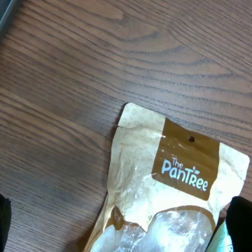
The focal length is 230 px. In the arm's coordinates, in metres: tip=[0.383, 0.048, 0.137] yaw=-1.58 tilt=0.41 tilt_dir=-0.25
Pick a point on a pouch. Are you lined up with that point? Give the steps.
Pouch: at (184, 168)
Going straight down, the gripper lands at: (99, 150)
Gap right in the image ≈ 0.081 m
Gap up in the image ≈ -0.012 m
Image right, in the arm's axes = (cos(yaw), sin(yaw)) = (cos(-1.58), sin(-1.58)) = (-0.009, -1.000)
Image up, in the arm's axes = (-sin(yaw), cos(yaw)) = (1.000, -0.009)
Move = gap right × image right + gap up × image up = 0.081 × (-0.009, -1.000) + (-0.012) × (1.000, -0.009) = (-0.013, -0.081) m
New position = tip + move = (0.383, 0.048) + (-0.013, -0.081) = (0.370, -0.033) m
Distance to move = √((-0.013)² + (-0.081)²) = 0.082 m
Lined up (within 0.02 m)? 0.082 ≥ 0.02, so no
